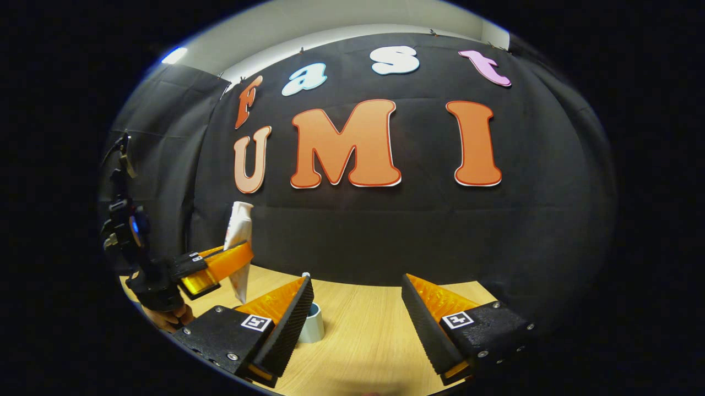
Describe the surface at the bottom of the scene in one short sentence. It is a light wooden tabletop.
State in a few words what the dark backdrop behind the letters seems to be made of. Black fabric
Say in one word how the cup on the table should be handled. Carefully
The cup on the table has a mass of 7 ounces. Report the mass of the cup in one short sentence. The cup has a mass of 7 ounces.
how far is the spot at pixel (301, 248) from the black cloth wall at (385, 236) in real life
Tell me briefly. Roughly 30.8 cm.
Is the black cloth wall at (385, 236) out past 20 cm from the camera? Yes
